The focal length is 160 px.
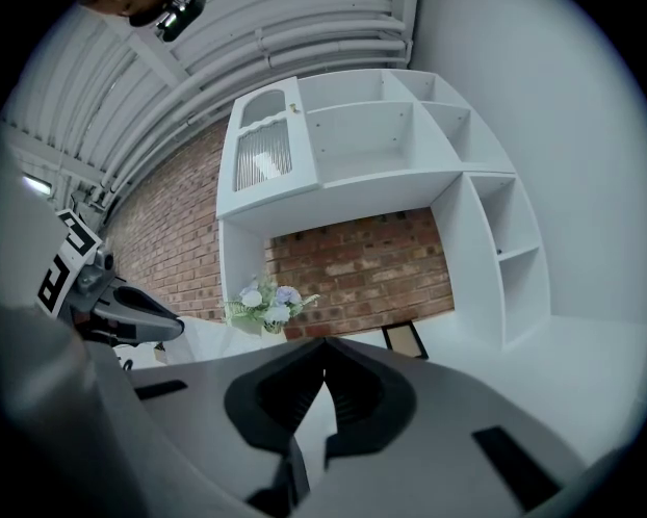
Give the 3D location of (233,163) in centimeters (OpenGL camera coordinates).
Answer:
(-27.4, 29.0, -40.0)

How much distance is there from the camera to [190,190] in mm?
860

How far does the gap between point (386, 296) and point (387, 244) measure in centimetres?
21.1

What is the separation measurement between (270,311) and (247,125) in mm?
616

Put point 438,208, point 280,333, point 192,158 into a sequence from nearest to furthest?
point 280,333 < point 438,208 < point 192,158

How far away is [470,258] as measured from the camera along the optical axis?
369 mm

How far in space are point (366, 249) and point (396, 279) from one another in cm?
17.2

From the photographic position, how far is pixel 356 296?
609 millimetres

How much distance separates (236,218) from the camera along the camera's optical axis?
0.416m

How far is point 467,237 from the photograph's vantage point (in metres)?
0.368

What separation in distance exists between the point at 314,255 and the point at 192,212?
34.05 inches

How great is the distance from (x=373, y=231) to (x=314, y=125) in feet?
1.524

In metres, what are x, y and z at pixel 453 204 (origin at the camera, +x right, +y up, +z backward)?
(0.409, 0.174, -0.400)

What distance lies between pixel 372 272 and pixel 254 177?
528mm

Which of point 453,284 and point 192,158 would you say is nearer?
point 453,284

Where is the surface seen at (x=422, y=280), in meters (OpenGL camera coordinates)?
(0.404, -0.086, -0.574)

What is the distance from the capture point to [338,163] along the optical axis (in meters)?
0.628

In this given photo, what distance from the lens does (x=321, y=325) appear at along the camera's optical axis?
61.5cm

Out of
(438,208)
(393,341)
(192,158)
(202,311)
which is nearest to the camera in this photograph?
(393,341)

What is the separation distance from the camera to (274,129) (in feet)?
1.334

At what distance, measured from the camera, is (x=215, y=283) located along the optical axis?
72.3cm

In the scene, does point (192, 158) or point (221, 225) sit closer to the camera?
point (221, 225)

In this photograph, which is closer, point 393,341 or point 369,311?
point 393,341
